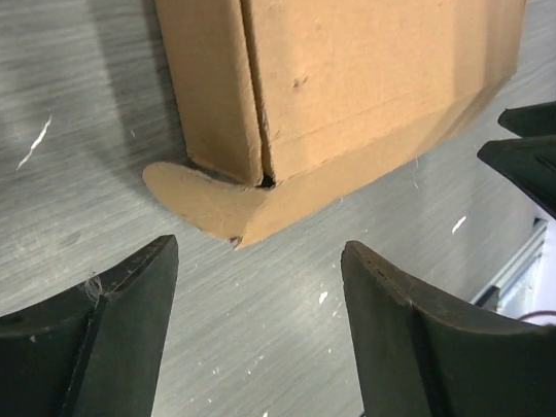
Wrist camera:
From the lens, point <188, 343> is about 0.248 m away.
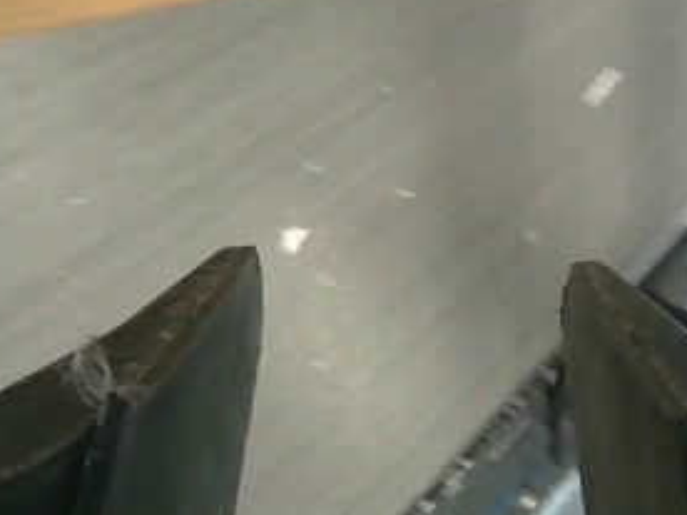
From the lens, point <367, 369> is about 0.423 m away.
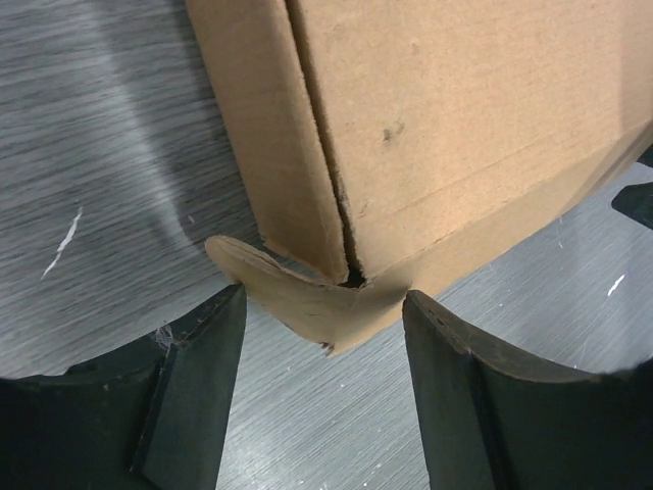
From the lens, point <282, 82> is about 0.099 m away.
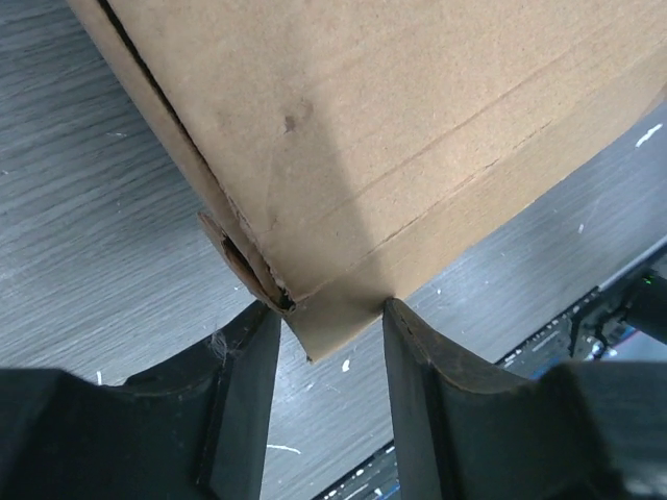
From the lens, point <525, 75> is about 0.123 m away.
